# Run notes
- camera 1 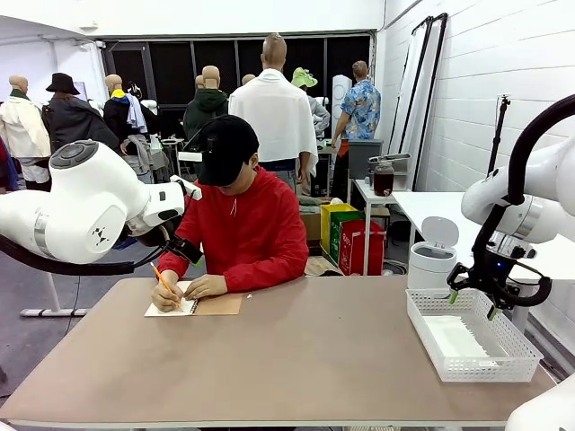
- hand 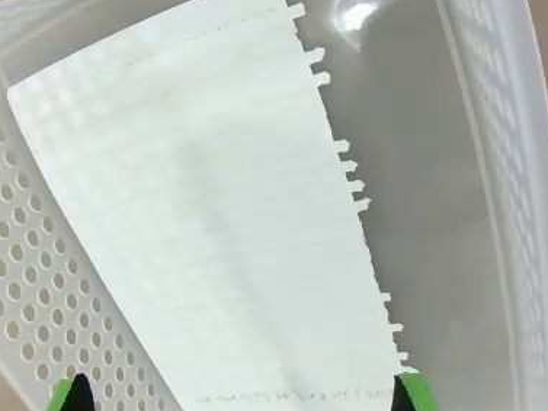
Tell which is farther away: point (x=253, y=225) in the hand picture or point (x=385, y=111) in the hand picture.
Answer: point (x=253, y=225) in the hand picture
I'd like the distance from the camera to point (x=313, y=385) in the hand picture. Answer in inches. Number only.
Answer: 10.0
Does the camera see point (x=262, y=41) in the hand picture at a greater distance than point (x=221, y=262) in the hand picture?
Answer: nope
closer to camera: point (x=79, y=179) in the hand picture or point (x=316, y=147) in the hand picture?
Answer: point (x=316, y=147) in the hand picture
